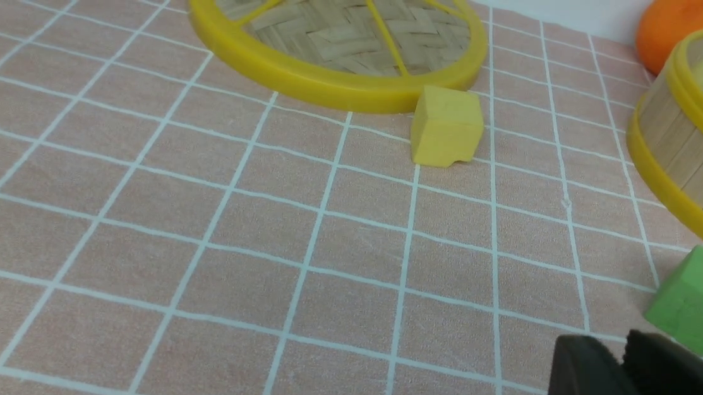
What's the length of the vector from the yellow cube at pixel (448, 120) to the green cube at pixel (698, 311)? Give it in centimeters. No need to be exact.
16 centimeters.
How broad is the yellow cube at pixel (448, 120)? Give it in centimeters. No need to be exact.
4 centimeters.
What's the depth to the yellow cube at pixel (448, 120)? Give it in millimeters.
326 millimeters.
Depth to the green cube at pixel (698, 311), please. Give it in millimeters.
283 millimeters.
